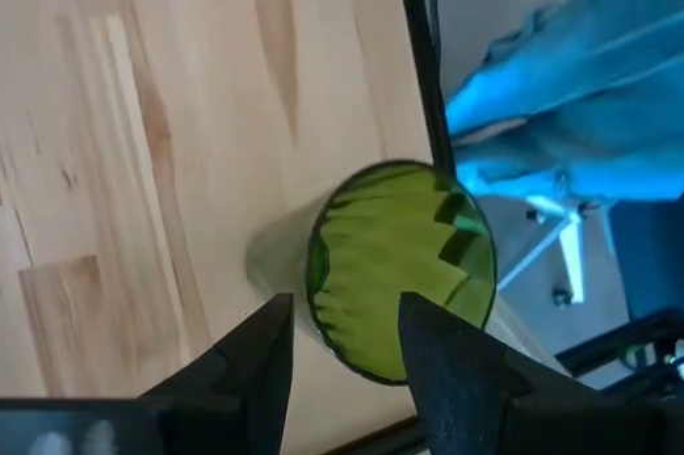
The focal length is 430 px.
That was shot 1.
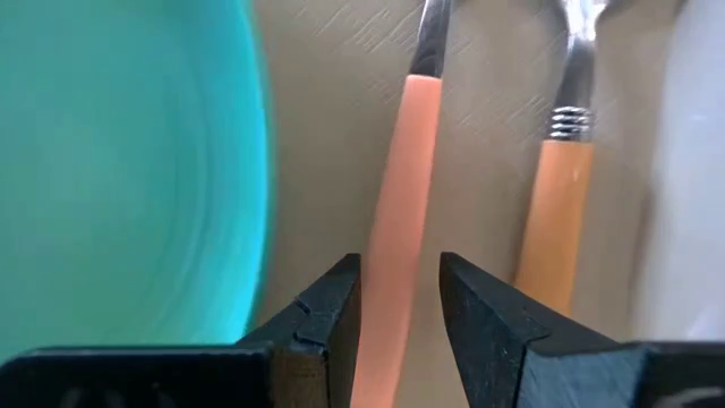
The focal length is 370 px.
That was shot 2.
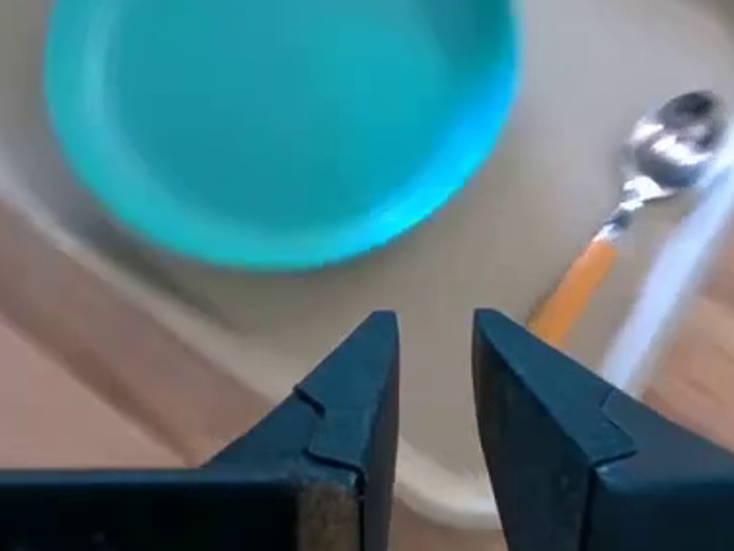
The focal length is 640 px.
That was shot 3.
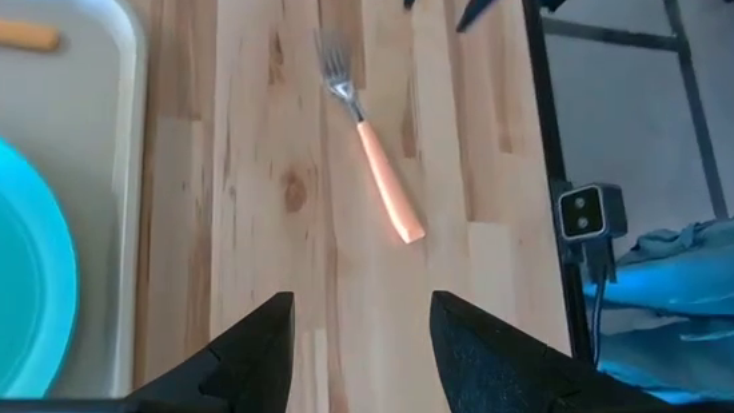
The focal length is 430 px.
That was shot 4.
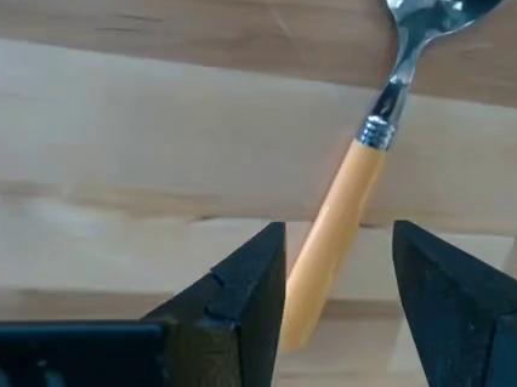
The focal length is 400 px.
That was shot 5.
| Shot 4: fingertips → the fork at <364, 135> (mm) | 287 |
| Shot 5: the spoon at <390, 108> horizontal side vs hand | right |
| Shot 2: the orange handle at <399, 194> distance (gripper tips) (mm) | 22 |
